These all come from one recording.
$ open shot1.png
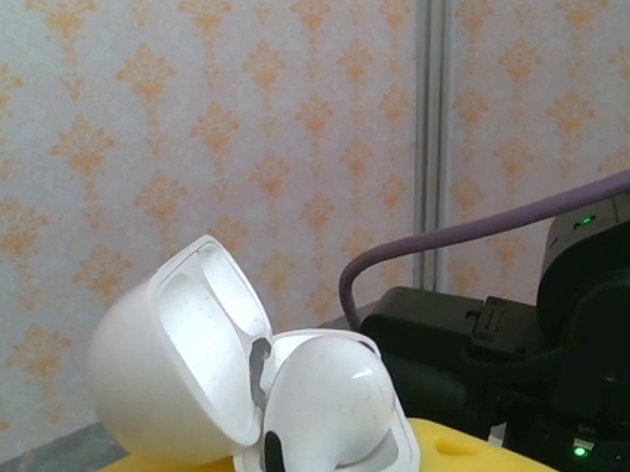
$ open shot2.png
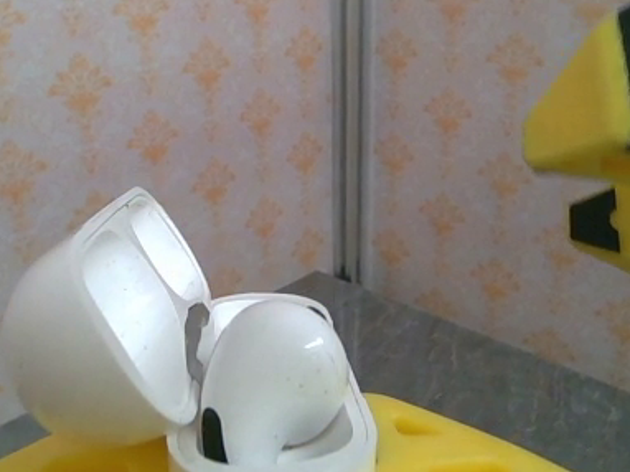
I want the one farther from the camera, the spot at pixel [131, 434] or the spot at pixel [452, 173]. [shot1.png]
The spot at pixel [452, 173]

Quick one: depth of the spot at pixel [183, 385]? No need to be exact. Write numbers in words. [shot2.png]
Seven centimetres

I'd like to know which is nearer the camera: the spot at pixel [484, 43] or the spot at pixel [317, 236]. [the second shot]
The spot at pixel [484, 43]

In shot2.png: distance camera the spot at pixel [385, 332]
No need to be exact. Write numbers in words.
Seventy-two centimetres

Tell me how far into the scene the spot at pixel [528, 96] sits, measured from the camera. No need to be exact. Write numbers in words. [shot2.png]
Sixty-six centimetres

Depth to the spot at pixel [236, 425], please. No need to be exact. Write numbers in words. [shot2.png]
Seven centimetres

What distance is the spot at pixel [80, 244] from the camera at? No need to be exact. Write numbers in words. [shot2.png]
Six centimetres

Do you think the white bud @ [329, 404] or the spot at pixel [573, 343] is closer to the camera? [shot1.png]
The white bud @ [329, 404]

